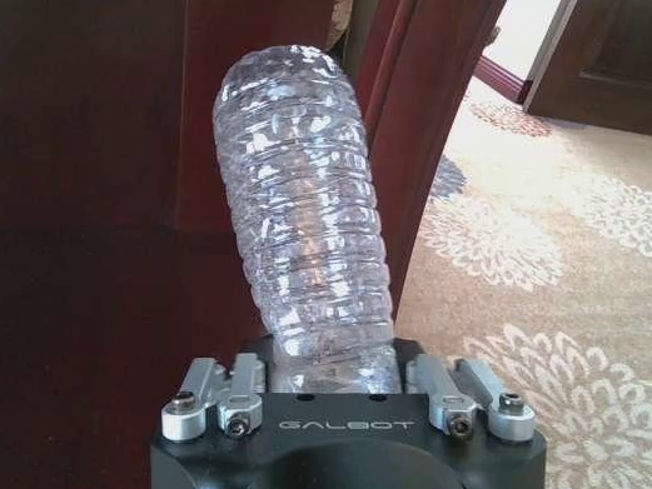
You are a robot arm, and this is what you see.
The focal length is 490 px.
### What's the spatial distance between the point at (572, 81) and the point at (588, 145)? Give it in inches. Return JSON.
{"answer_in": 10.3}

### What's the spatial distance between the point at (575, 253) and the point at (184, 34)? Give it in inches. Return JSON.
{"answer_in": 36.5}

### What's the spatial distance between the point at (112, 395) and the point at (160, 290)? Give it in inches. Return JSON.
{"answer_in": 6.8}

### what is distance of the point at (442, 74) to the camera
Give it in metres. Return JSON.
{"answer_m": 0.332}

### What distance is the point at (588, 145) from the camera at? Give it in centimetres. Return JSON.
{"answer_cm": 168.5}

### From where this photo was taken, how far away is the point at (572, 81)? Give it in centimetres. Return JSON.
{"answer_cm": 176.9}

